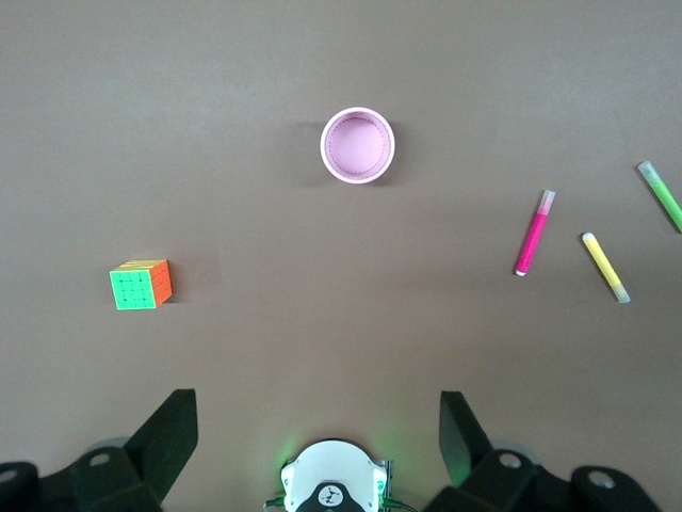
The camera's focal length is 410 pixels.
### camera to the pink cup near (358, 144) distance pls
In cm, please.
58.6 centimeters

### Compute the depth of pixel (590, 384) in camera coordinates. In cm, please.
68.9 centimeters

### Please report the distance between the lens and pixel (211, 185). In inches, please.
24.1 inches

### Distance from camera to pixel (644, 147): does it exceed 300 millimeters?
Yep

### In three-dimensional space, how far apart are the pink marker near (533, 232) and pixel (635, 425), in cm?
40.4 centimeters

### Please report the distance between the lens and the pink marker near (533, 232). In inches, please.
24.3 inches

